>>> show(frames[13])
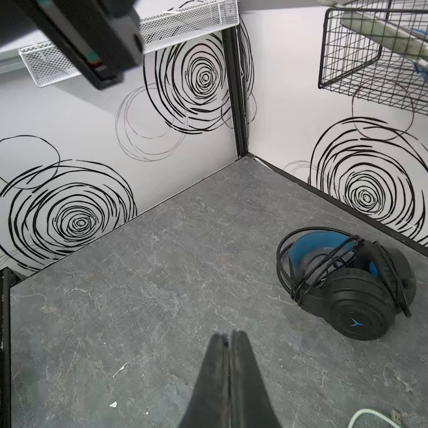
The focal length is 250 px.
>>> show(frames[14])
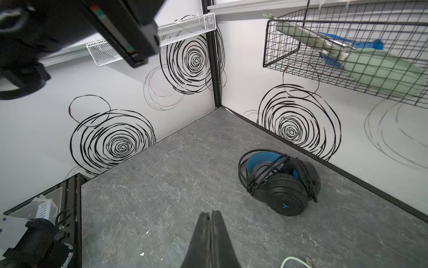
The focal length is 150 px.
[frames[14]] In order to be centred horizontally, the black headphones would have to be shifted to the left.
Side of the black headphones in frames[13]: right.
